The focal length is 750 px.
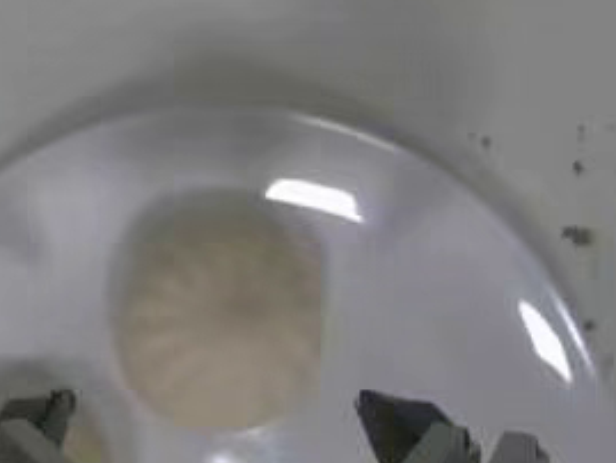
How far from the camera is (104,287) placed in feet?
0.88

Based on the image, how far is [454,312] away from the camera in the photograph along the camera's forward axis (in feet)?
1.01

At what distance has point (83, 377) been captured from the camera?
0.876 ft

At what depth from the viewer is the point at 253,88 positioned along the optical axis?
0.29 metres

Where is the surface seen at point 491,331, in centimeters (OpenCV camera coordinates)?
(7.0, 3.9, 31.0)

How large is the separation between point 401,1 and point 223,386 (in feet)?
0.56

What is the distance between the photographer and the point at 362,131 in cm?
28.8

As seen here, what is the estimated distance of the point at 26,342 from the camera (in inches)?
10.23

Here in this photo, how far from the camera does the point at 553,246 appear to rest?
0.32 metres

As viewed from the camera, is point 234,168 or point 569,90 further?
point 569,90

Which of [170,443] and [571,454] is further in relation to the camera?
[571,454]

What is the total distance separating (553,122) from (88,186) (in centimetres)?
19.2

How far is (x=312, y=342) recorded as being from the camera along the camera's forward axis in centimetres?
29.2

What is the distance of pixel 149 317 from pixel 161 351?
14 mm

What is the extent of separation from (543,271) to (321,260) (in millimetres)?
89

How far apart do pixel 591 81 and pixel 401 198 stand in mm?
101

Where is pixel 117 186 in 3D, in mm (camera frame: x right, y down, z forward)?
(-69, -16, 266)

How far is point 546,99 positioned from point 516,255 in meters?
0.07

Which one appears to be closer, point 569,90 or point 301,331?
point 301,331

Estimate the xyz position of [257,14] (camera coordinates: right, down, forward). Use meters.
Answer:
(-0.021, -0.085, 0.296)

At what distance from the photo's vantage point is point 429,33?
31.5 cm
